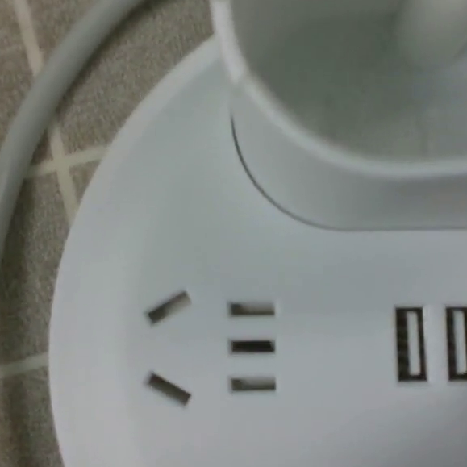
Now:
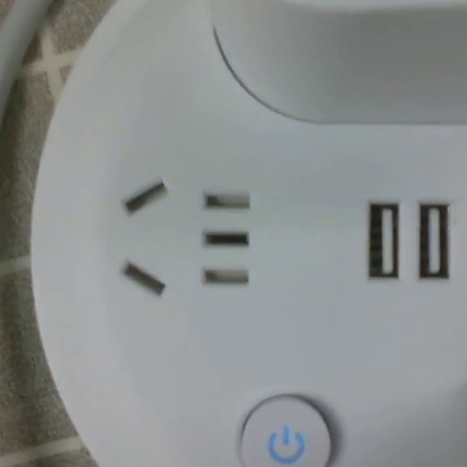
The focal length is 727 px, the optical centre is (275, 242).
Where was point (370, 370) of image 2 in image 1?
out of view
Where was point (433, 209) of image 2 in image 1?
[457, 311]
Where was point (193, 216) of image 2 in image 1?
[218, 325]
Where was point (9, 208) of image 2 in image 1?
[17, 309]
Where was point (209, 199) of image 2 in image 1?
[233, 307]
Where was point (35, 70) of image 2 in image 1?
[44, 170]
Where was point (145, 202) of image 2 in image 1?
[168, 312]
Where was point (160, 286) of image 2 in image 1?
[186, 396]
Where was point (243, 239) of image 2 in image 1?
[268, 346]
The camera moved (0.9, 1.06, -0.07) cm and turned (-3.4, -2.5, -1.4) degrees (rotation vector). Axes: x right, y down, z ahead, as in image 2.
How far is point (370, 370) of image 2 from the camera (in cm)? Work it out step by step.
Match in image 1: out of view, so can't triangulate
Depth by eye ≈ 11.9 cm
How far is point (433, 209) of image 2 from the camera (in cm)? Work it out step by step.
Match in image 1: (457, 311)
Lens distortion: small
With the camera's turn undone = (457, 311) rotated by (3.4, 2.5, 1.4) degrees = (489, 273)
Disparity in y = 273 - 209 = 64 px
Pixels from centre = 273 - 242 = 31 px
Depth = (focal length × move down - pixels from centre × move ahead) / disparity = (727 × 1.06 - 31 × (-0.07)) / 64 = (770.62 - (-2.17)) / 64 = 772.79 / 64 = 12.1 cm
